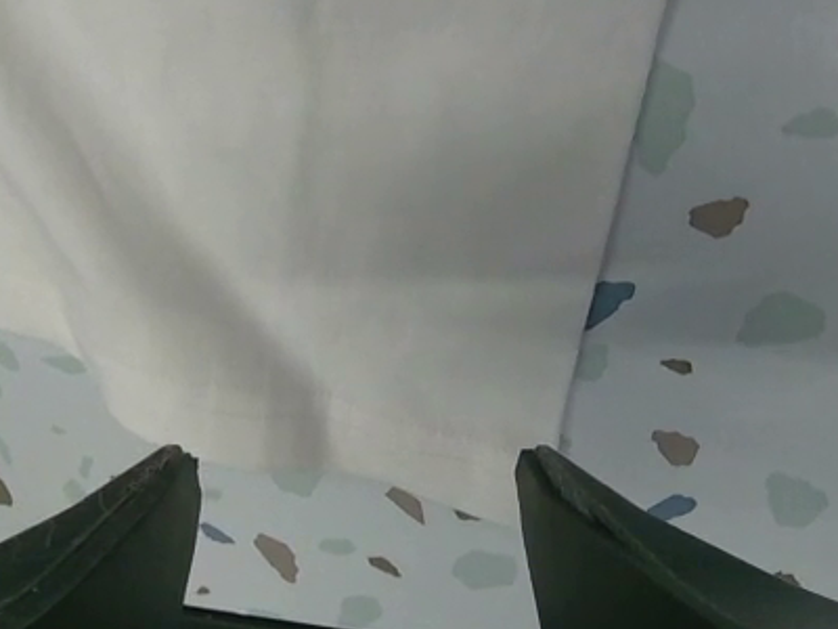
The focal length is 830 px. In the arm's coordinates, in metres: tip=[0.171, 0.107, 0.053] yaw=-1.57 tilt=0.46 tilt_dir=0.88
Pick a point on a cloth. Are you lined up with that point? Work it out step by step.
Cloth: pixel (258, 128)
Where the gripper would land: (429, 336)
Offset right in the image ≈ -0.038 m
Offset up in the image ≈ 0.043 m
Image right, in the arm's axes = (cos(yaw), sin(yaw)) = (cos(-1.57), sin(-1.57)) = (0.001, -1.000)
Image up, in the arm's axes = (-sin(yaw), cos(yaw)) = (1.000, 0.001)
Move = offset right · image right + offset up · image up = -0.038 · (0.001, -1.000) + 0.043 · (1.000, 0.001) = (0.043, 0.038) m
New position = tip + move = (0.171, 0.107) + (0.043, 0.038) = (0.214, 0.145) m
Length of the move = √(0.043² + 0.038²) = 0.057 m
Lined up (within 0.02 m)? 0.057 ≥ 0.02, so no
